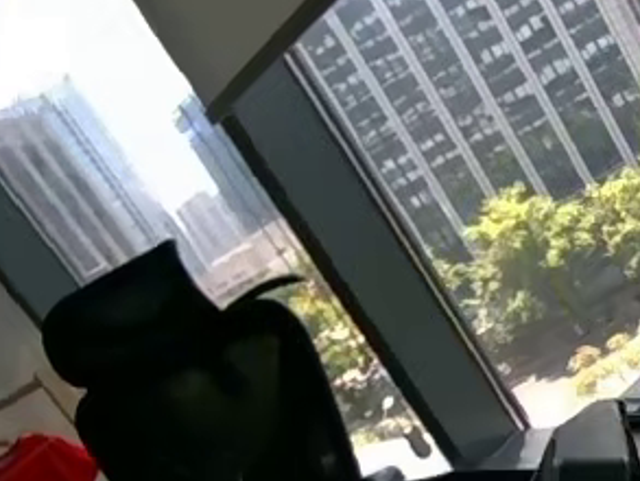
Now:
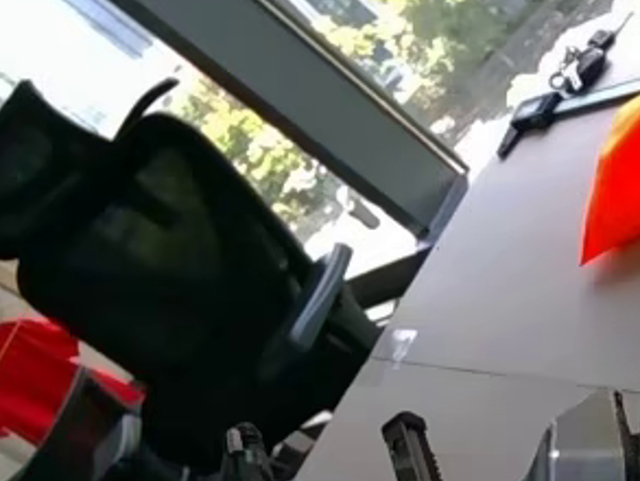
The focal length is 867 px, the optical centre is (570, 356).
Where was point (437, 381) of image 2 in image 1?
out of view
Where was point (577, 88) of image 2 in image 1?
out of view
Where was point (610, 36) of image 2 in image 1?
out of view
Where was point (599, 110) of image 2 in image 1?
out of view
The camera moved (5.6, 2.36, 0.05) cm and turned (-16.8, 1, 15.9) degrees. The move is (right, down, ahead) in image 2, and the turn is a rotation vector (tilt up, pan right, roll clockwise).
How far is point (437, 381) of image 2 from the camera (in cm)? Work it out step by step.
Same point in image 1: out of view, so can't triangulate
Depth ≈ 69.2 cm
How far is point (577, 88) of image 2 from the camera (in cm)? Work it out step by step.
Same point in image 1: out of view, so can't triangulate
Depth ≈ 80.5 cm
